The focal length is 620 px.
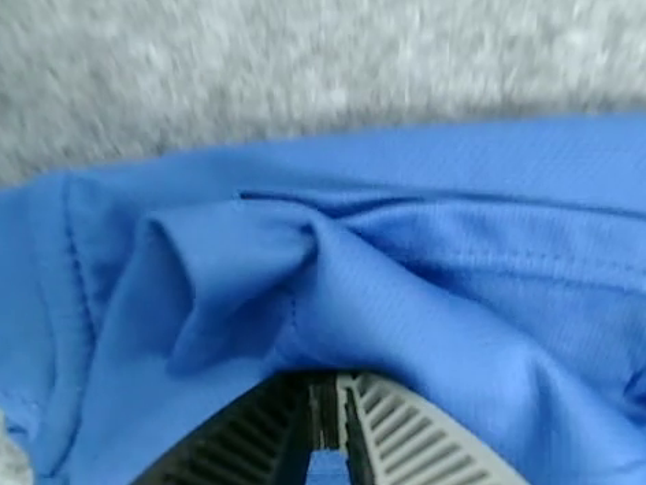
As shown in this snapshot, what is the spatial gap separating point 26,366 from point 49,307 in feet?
0.048

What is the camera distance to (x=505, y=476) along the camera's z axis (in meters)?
0.087

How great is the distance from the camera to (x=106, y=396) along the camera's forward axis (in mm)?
132

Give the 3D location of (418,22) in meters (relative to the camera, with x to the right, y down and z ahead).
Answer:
(0.019, -0.043, 0.123)

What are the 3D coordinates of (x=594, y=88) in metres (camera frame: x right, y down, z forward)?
(0.054, -0.031, 0.124)

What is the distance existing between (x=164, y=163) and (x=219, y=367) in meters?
0.043

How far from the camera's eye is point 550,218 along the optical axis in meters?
0.121

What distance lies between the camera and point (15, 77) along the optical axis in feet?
0.427

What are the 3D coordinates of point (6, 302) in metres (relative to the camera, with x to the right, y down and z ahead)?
(-0.065, 0.012, 0.131)

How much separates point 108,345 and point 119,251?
0.065ft

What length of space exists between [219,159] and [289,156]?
0.047ft

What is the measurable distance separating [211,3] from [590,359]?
0.340 ft

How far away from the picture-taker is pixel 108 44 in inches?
5.03

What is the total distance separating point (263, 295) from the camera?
0.123 m

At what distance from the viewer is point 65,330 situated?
13.2 centimetres

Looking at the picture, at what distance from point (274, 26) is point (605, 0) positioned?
64 millimetres

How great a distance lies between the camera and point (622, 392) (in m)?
0.127

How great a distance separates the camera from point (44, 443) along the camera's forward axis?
13.6 cm
